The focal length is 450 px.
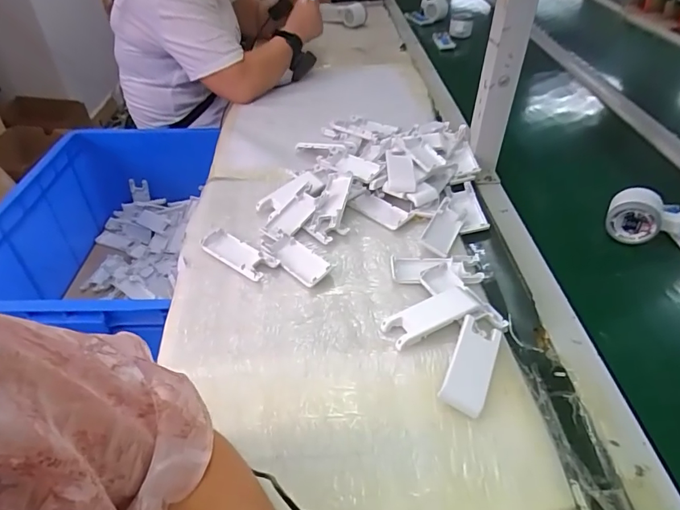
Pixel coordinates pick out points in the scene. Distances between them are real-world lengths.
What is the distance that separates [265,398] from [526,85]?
3.437ft

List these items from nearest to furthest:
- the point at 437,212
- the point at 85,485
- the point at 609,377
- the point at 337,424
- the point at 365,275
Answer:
the point at 85,485 < the point at 337,424 < the point at 609,377 < the point at 365,275 < the point at 437,212

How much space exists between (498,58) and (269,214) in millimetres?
377

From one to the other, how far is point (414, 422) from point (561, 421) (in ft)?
0.444

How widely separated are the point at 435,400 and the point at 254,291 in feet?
0.767

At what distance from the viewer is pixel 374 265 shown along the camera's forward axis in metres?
0.557

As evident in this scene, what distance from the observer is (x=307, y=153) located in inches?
29.50

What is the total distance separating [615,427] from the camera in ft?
1.347

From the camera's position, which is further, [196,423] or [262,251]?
[262,251]

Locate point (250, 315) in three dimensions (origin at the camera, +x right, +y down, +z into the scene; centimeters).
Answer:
(-10.0, 6.6, 49.6)

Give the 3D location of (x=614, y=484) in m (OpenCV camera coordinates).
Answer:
(0.221, 0.185, 0.375)

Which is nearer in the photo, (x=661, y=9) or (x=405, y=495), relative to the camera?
(x=405, y=495)

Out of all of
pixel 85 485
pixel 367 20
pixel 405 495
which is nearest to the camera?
pixel 85 485

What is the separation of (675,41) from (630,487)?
1498mm

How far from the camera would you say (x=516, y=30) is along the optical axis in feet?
1.937

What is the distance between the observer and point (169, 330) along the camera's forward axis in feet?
1.563

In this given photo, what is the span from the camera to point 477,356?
1.443ft

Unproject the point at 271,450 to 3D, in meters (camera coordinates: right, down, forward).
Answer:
(-0.058, 0.166, 0.382)

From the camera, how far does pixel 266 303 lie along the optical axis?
50.9 cm

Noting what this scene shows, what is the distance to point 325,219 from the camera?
23.69 inches

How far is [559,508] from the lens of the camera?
35.3 cm

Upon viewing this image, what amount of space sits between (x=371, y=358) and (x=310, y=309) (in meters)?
0.091

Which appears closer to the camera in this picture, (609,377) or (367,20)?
(609,377)
